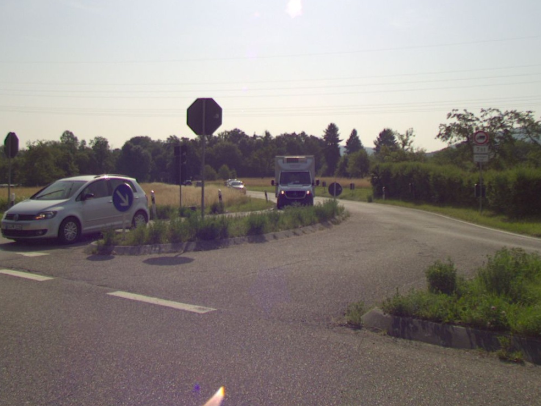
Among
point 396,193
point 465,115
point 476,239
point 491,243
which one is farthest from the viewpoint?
point 465,115

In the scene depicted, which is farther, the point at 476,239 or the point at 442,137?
the point at 442,137

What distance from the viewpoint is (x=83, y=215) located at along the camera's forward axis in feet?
41.5

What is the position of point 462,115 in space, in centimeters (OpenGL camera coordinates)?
(1935, 872, -5711)

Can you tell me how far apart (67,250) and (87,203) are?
5.41ft

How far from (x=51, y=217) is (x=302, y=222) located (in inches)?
274

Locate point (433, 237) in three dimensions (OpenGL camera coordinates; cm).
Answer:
(427, -86, -1496)

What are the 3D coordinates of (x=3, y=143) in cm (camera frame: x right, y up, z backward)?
(-952, 203, -1880)

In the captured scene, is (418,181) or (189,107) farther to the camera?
(418,181)

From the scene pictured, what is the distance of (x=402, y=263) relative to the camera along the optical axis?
384 inches

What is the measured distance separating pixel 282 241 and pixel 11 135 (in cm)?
1122

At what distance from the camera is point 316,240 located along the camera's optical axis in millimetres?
13584

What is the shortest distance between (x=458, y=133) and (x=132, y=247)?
2025 inches

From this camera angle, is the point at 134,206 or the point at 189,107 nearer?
the point at 134,206

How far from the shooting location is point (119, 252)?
10.8m

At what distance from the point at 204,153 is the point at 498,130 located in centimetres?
4850

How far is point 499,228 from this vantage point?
747 inches

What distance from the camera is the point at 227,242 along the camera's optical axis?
40.2 feet

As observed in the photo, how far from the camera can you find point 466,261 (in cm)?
1003

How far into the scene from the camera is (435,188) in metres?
31.7

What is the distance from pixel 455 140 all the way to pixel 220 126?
169ft

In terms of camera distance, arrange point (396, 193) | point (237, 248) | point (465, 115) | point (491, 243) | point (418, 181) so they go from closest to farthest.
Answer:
point (237, 248), point (491, 243), point (418, 181), point (396, 193), point (465, 115)

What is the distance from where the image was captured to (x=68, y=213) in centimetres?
1223
